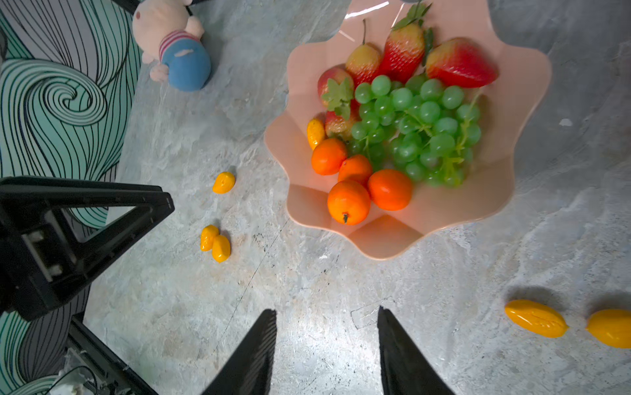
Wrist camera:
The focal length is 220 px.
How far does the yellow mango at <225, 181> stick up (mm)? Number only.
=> 21
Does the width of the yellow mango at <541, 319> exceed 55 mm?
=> no
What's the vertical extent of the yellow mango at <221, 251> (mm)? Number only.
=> 20
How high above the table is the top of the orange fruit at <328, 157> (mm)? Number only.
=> 58
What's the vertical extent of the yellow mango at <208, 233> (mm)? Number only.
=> 21
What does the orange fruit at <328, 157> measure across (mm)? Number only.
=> 33
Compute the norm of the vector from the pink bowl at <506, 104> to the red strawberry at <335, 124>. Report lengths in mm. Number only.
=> 155
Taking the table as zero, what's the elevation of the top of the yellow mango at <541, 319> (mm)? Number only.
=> 22
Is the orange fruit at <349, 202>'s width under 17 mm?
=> no
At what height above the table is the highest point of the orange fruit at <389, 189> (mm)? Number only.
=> 61
